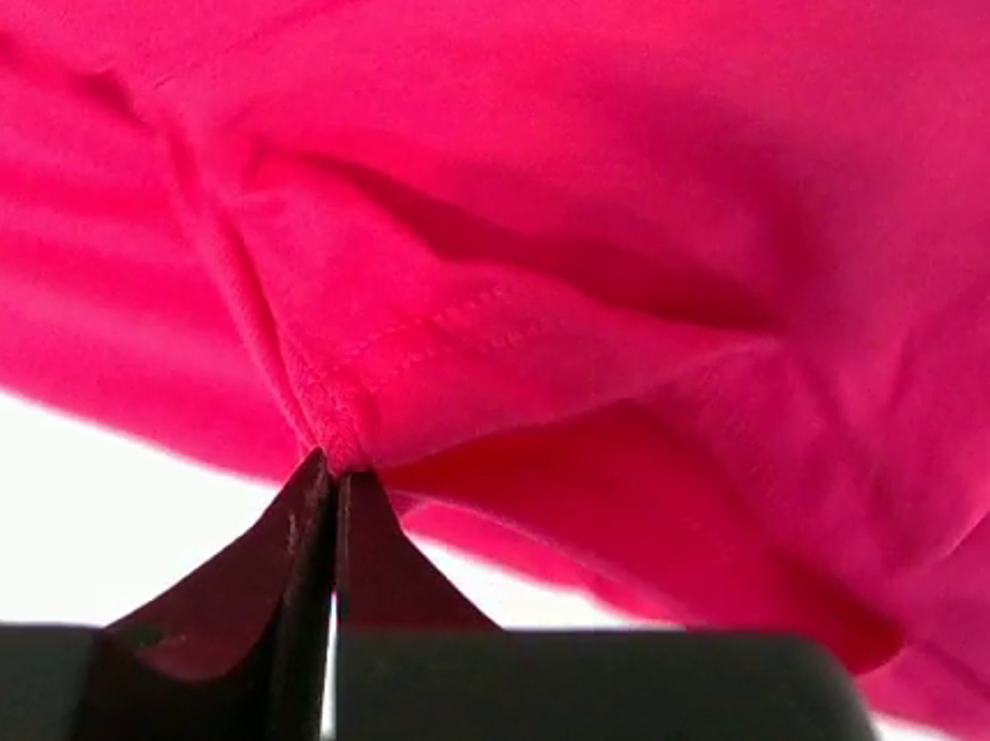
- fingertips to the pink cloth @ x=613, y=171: 7.8 cm
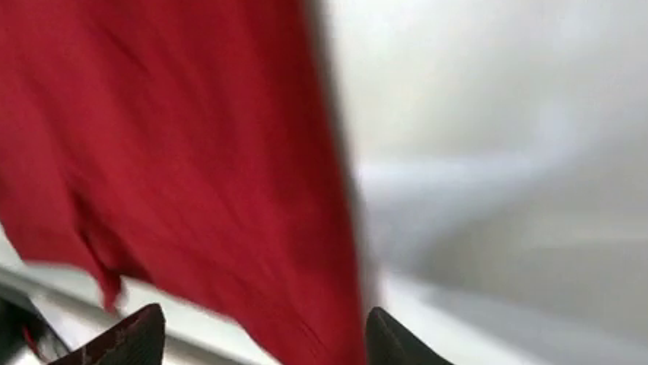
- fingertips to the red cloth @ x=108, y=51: 9.2 cm
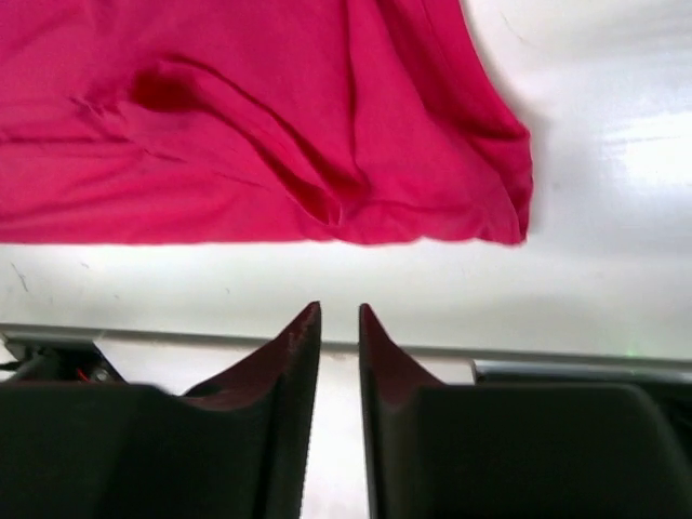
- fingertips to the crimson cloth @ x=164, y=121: 17.8 cm
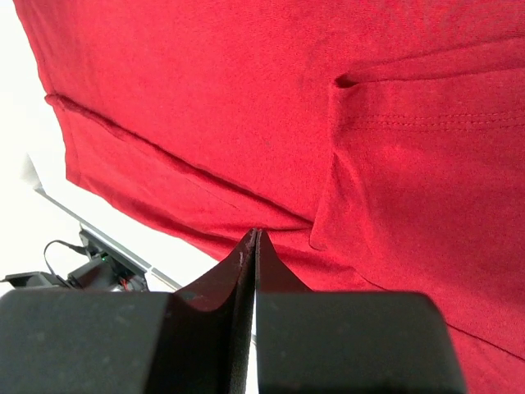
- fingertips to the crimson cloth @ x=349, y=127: 8.2 cm
